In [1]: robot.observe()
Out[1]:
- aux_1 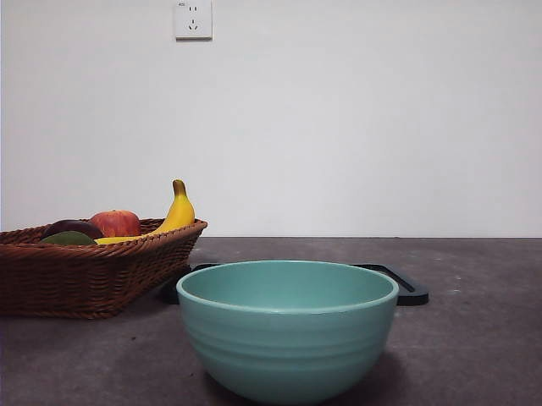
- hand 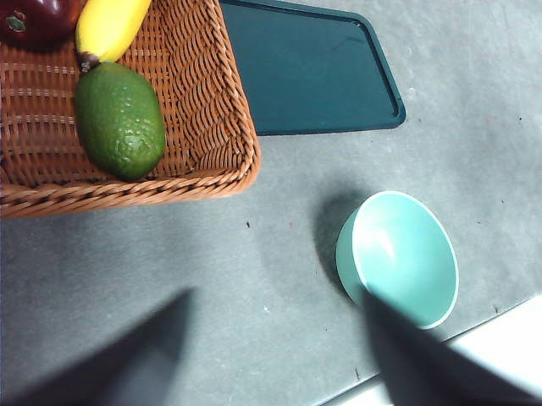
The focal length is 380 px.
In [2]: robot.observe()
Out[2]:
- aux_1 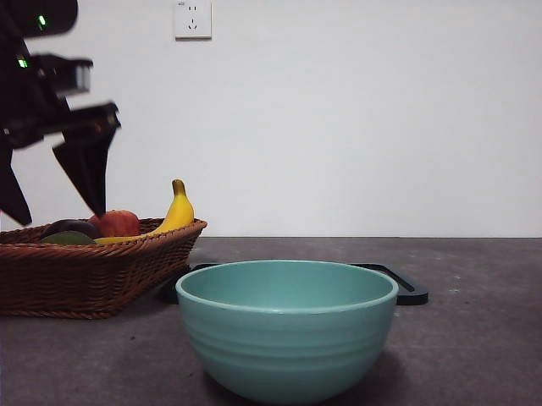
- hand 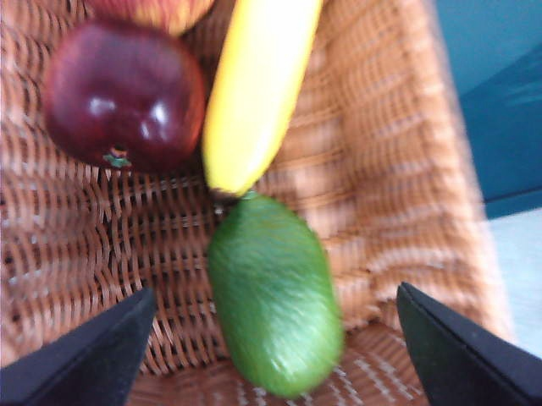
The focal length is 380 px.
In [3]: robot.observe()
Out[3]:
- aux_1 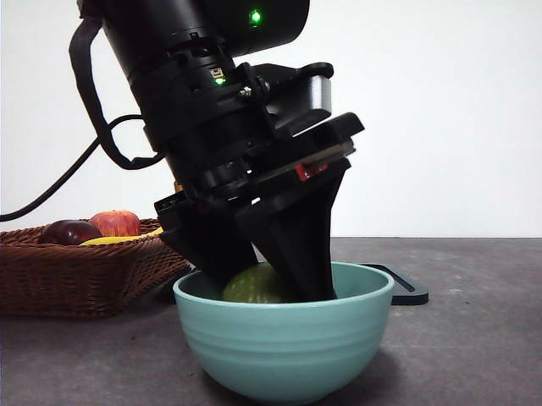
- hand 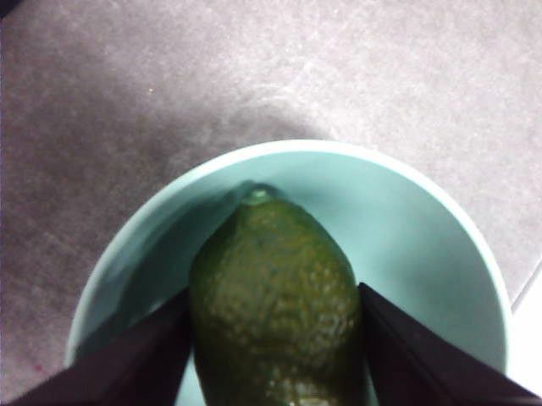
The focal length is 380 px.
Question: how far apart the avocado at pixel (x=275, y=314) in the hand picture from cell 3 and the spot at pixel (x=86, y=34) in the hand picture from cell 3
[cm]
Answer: 13.1 cm

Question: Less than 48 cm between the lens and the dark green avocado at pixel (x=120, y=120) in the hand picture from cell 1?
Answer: Yes

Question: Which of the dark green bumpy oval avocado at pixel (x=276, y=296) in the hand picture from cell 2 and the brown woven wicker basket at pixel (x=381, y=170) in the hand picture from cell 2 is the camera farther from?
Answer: The brown woven wicker basket

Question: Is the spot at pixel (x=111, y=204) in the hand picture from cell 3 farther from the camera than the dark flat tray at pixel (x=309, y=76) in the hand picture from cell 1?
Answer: No

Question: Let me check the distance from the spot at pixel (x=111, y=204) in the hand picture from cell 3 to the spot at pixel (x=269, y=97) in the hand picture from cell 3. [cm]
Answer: 7.7 cm

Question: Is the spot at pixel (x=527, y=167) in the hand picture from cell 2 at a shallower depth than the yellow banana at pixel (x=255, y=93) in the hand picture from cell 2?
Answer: No

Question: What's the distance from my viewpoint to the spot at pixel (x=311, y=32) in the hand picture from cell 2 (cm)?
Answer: 18.3 cm

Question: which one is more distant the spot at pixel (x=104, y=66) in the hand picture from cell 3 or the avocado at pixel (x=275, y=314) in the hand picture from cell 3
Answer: The spot at pixel (x=104, y=66) in the hand picture from cell 3

